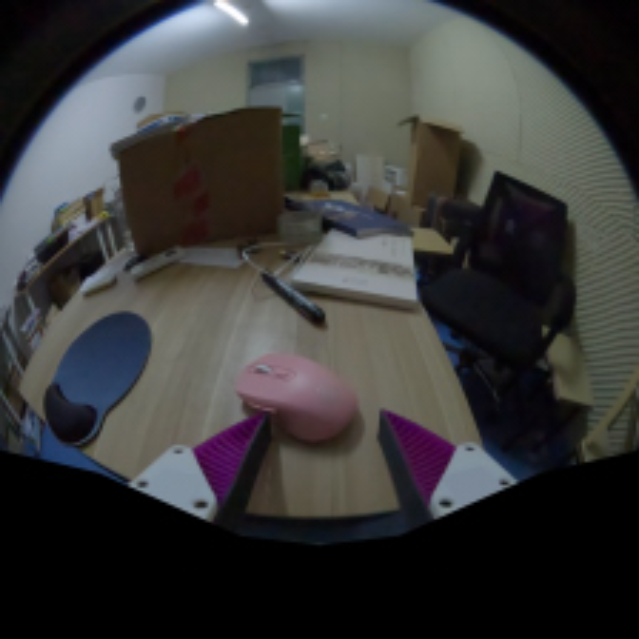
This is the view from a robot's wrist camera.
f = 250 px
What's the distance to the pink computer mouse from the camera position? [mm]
It's about 181 millimeters away.
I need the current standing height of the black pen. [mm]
I'd say 16 millimeters.
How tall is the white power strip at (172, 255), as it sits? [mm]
It stands 17 millimeters high.
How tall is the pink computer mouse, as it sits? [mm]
It's 34 millimeters tall.
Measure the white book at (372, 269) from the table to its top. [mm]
I'd say 18 millimeters.
